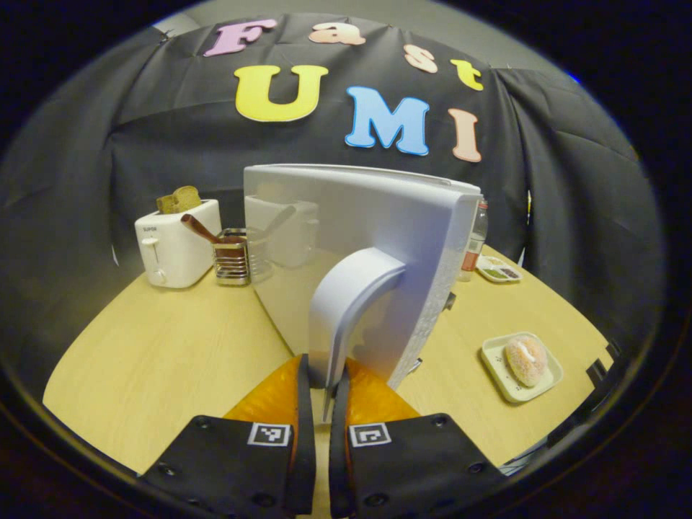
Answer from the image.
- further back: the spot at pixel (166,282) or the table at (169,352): The spot at pixel (166,282)
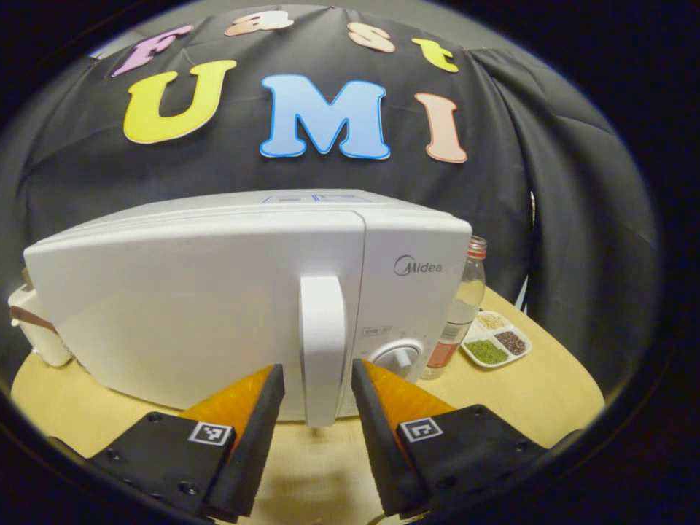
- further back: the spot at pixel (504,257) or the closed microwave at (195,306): The spot at pixel (504,257)
